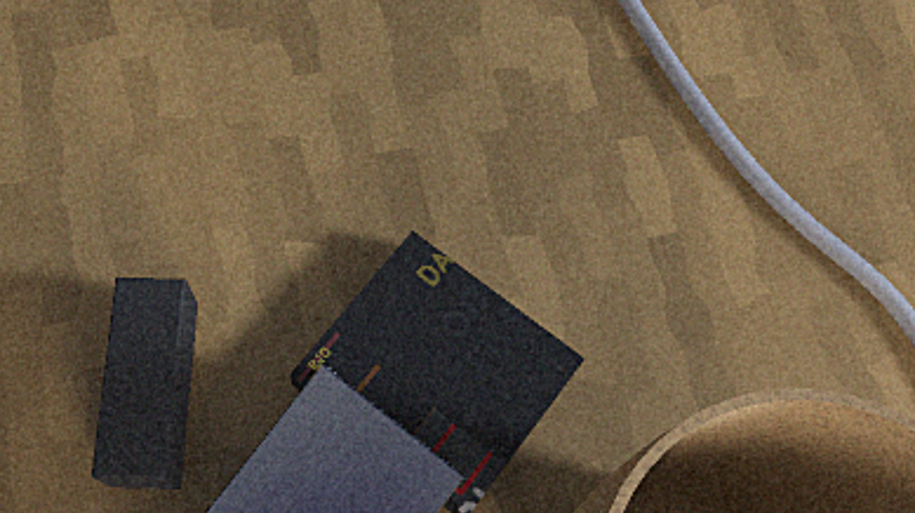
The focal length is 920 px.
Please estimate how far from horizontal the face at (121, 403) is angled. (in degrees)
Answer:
About 0°.
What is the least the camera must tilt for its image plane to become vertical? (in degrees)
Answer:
About 68°.
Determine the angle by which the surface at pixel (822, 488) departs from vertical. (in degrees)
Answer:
About 5°.
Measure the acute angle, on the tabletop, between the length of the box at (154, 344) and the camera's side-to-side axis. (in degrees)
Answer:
About 90°.
